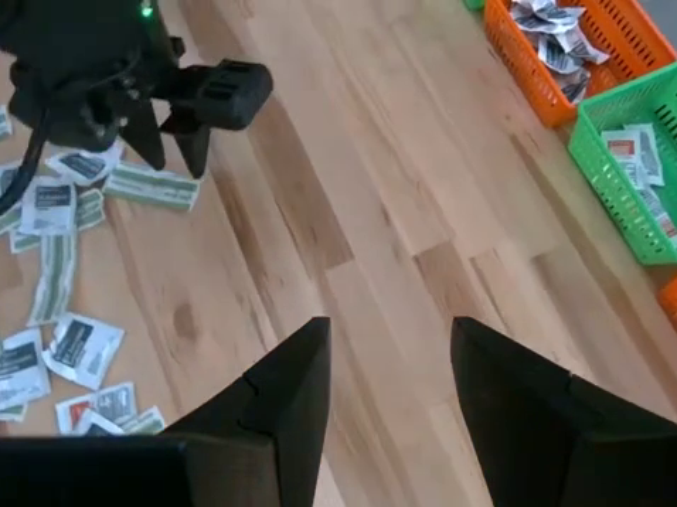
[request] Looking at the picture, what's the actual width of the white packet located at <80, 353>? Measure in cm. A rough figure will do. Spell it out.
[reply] five centimetres
